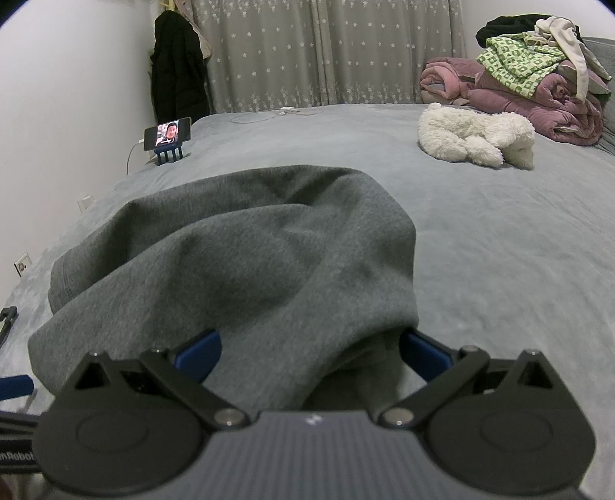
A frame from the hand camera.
How far off is the spot at pixel column 218, row 270 from whoever took this picture?
A) 150 millimeters
B) 457 millimeters
C) 262 millimeters
D) 799 millimeters
A) 150 millimeters
How far off is the spot at pixel column 494, row 407 from whoever took this picture?
A) 52 millimeters
B) 24 millimeters
A) 52 millimeters
How far off is the white fleece @ column 472, row 137 from whoever took this picture?
A) 1046 millimeters
B) 499 millimeters
B) 499 millimeters
How far off is the spot at pixel column 340, row 128 from whoever took this picture?
A) 1640 millimeters
B) 174 millimeters
C) 776 millimeters
D) 367 millimeters
C) 776 millimeters
How far off is the spot at pixel column 197, row 311 from whoever took this picture?
A) 72 millimeters
B) 143 millimeters
C) 286 millimeters
B) 143 millimeters
How far off is the spot at pixel column 232, row 82 from whoever took this picture?
A) 418 millimeters
B) 1924 millimeters
C) 897 millimeters
D) 195 millimeters
B) 1924 millimeters
